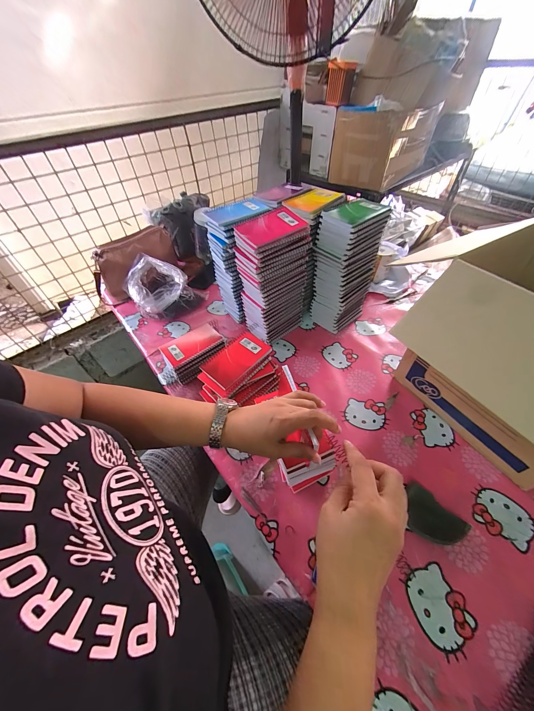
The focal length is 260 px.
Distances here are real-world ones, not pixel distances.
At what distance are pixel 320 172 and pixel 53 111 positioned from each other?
1.720 m

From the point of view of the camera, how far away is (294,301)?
66.6 centimetres

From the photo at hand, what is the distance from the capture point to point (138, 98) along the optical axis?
1.743 m

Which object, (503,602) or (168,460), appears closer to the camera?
(503,602)

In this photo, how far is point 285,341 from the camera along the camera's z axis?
0.701 meters

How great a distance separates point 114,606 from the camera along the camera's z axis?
0.168 m

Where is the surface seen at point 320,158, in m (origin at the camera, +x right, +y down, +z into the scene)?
(0.215, -0.798, 1.057)

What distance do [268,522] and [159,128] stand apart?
1.140 m

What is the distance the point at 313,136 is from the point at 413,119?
1.158 feet

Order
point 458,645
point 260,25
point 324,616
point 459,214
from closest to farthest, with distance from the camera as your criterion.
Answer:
point 324,616, point 458,645, point 260,25, point 459,214

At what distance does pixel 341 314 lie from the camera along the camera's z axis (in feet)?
2.202

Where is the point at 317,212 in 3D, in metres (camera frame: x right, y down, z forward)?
(0.110, -0.310, 0.564)

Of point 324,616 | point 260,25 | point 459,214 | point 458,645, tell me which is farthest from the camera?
point 459,214

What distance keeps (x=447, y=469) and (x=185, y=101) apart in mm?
2610

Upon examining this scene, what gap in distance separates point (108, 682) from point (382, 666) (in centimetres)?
35.7

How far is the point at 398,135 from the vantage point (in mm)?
837

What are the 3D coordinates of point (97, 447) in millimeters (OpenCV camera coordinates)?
(-160, 87, 246)

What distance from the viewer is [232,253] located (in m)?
0.584

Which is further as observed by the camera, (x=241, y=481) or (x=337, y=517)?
(x=241, y=481)

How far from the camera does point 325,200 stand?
0.594 m

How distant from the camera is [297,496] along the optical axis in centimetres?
45.3

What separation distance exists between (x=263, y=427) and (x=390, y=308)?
626mm

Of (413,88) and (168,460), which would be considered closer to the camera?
(168,460)
